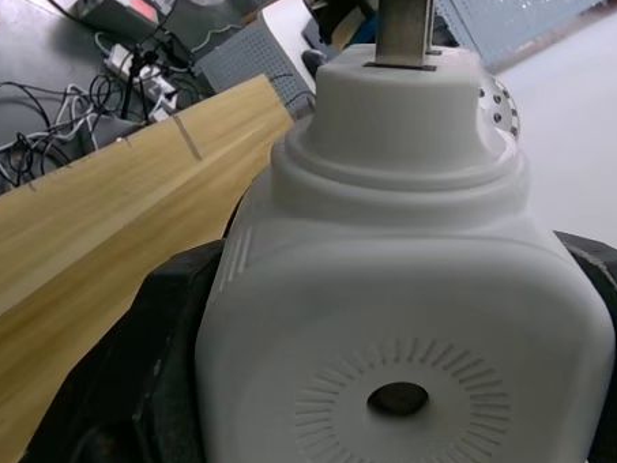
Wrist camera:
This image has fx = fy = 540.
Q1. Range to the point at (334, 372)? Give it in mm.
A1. 72 mm

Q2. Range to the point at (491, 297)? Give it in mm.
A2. 65 mm

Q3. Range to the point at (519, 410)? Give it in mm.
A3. 73 mm

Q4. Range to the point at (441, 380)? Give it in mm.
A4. 73 mm

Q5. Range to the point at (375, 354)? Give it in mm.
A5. 71 mm

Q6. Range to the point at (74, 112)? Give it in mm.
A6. 1305 mm

